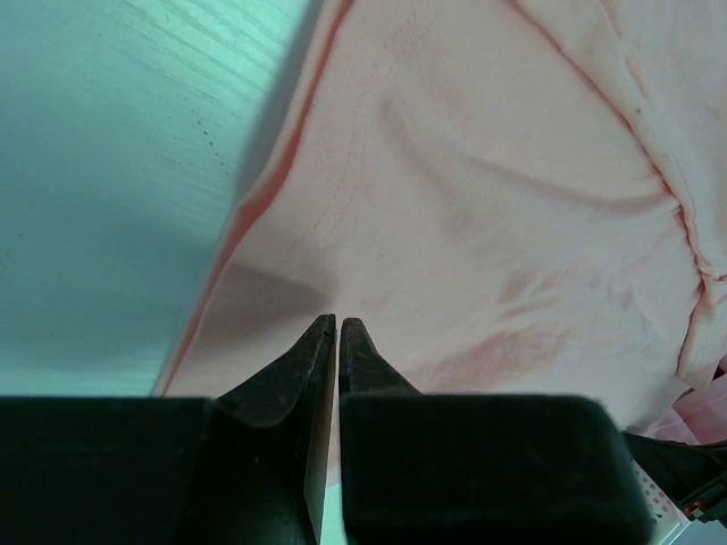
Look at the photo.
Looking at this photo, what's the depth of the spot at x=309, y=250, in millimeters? The spot at x=309, y=250 has a depth from the camera of 145 mm.
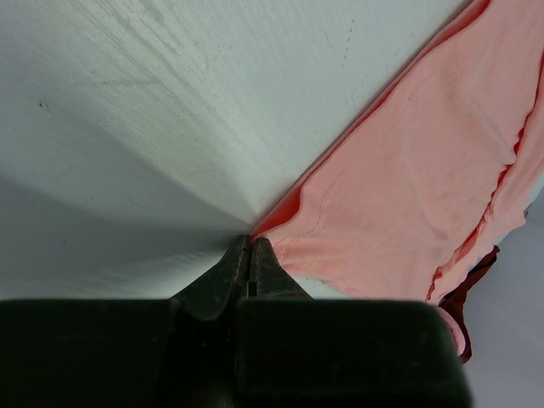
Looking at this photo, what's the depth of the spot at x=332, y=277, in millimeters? The spot at x=332, y=277 has a depth from the camera of 228 mm.
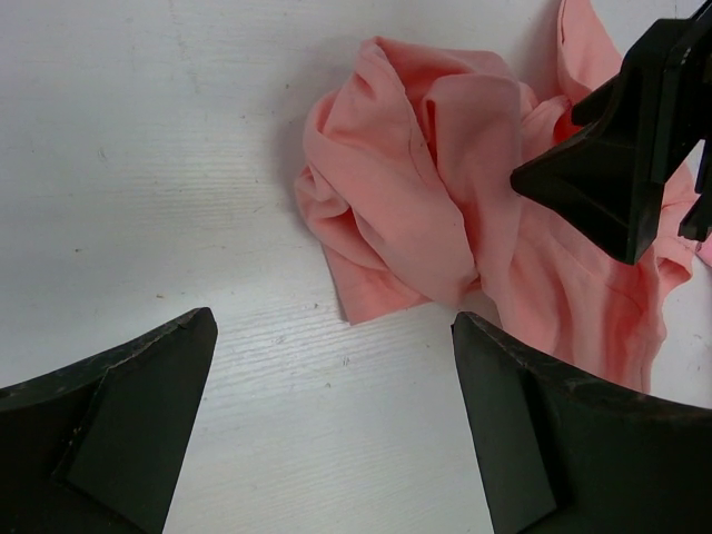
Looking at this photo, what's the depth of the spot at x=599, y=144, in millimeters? The spot at x=599, y=144 has a depth from the camera of 174 mm.
